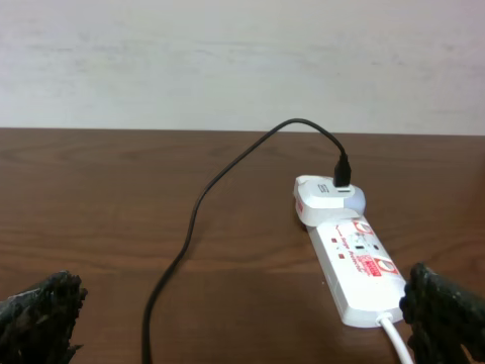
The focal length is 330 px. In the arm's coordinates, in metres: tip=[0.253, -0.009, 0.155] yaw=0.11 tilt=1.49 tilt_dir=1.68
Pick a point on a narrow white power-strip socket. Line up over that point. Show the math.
Narrow white power-strip socket: at (364, 278)
Going straight down, the gripper lands: below the picture
Gap right in the picture ≈ 0.113 m
Gap up in the picture ≈ 0.140 m
Picture right, in the arm's axes = (cos(yaw), sin(yaw)) = (cos(0.11), sin(0.11)) = (0.994, 0.110)
Picture up, in the arm's axes = (-sin(yaw), cos(yaw)) = (-0.110, 0.994)
Move = gap right · picture right + gap up · picture up = 0.113 · (0.994, 0.110) + 0.140 · (-0.110, 0.994) = (0.097, 0.152) m
Goal = tip + move = (0.253, -0.009) + (0.097, 0.152) = (0.350, 0.143) m
Length of the move = √(0.097² + 0.152²) = 0.180 m
Lined up already (within 0.02 m)? 0.180 ≥ 0.02, so no
